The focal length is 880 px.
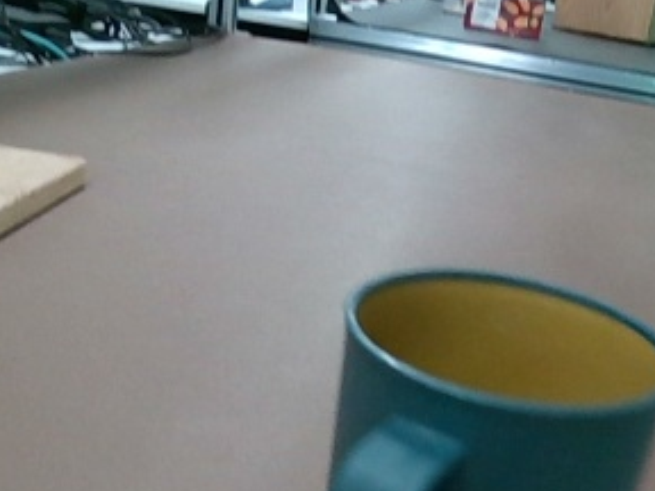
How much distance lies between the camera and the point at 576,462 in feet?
0.583

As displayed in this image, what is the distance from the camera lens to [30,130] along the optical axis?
752 mm

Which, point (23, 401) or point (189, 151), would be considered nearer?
point (23, 401)

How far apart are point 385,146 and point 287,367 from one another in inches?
20.45

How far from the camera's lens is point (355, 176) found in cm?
74.5

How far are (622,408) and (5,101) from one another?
0.776m

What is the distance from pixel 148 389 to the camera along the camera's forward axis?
358mm

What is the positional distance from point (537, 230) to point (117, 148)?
34.1cm

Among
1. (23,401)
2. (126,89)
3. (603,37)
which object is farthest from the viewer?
(603,37)

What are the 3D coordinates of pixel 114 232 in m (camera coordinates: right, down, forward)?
(-0.127, -0.006, 0.536)

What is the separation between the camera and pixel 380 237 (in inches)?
23.37

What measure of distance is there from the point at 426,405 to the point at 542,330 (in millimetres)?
67

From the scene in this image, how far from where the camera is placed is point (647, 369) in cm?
21.0

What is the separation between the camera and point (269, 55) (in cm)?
140.8

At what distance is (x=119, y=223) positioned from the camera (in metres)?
0.551

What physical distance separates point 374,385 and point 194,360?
0.691 feet

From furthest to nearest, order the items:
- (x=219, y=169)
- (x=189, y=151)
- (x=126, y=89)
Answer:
(x=126, y=89) → (x=189, y=151) → (x=219, y=169)

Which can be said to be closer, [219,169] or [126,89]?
[219,169]

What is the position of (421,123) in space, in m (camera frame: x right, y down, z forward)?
(0.108, -0.136, 1.023)

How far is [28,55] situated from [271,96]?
0.300 metres

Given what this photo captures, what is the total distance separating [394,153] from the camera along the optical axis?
853 millimetres

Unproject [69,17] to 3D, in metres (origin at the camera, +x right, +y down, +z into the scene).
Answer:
(-0.373, -0.326, 1.328)
